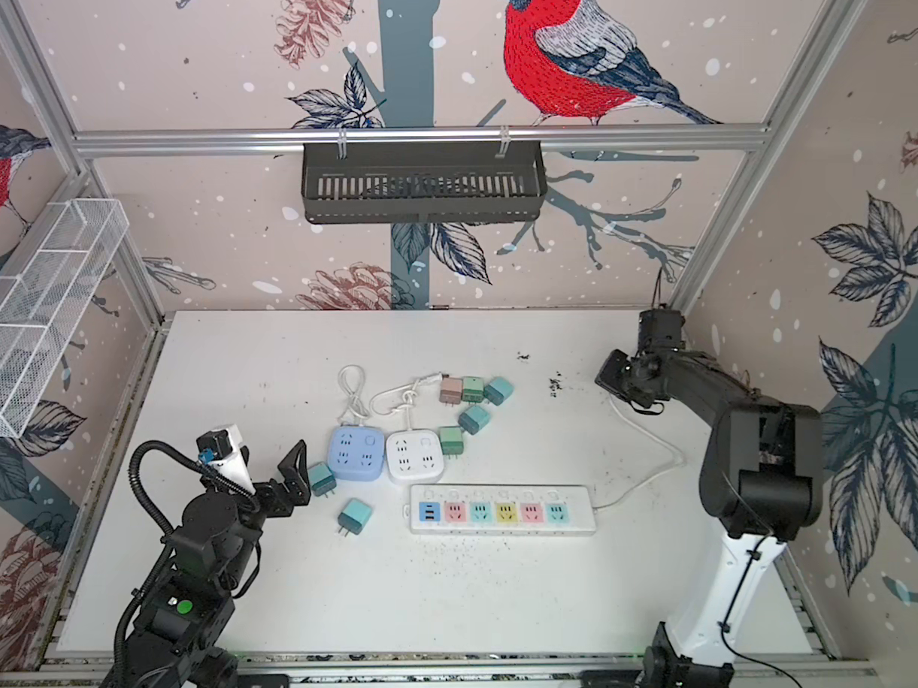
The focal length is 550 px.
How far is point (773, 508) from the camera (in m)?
0.547
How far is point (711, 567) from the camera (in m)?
0.599
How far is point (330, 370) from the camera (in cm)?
113.5
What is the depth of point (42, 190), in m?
0.927
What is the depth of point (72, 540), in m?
0.955
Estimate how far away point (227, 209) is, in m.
1.088
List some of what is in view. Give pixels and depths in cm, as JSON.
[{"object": "white mesh shelf", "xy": [32, 316], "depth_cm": 80.4}, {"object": "blue square power socket", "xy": [356, 453], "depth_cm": 97.0}, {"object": "black wire basket", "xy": [340, 183], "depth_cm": 95.4}, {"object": "brown plug adapter", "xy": [451, 388], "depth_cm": 107.3}]
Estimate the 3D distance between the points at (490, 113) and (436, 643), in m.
0.865
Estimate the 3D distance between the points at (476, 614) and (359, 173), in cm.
75.6
